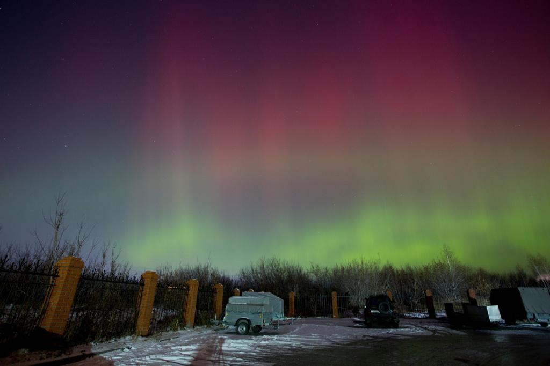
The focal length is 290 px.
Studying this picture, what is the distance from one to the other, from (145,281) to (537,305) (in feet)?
84.1

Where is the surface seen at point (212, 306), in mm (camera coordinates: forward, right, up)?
(21141, -4541, -9063)

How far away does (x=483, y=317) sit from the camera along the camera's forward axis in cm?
2008

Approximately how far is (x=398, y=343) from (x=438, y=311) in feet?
99.4

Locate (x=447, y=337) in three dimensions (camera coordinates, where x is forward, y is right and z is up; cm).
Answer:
(1377, 821, -739)

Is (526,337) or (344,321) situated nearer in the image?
(526,337)

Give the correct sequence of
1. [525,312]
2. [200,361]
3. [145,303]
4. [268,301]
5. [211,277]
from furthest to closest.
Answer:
1. [211,277]
2. [525,312]
3. [268,301]
4. [145,303]
5. [200,361]

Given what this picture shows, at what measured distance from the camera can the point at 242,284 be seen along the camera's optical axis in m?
44.8

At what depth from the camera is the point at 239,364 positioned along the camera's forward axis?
786 cm

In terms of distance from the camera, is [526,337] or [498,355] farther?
[526,337]

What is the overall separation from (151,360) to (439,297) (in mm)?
51983

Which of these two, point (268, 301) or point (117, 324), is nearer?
point (117, 324)

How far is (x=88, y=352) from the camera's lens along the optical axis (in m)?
8.82

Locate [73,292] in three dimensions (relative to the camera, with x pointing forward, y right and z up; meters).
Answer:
(9.46, -6.59, -3.60)

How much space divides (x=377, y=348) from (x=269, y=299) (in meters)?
6.63

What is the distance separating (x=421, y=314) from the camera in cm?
3072

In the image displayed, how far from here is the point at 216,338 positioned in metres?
13.3

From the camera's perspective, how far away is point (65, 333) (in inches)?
378

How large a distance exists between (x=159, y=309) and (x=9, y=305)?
21.0ft

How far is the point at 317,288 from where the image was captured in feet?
142

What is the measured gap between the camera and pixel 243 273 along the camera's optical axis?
48562mm

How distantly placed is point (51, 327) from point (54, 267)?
71.4 inches

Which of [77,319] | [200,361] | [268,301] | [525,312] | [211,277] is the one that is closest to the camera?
[200,361]
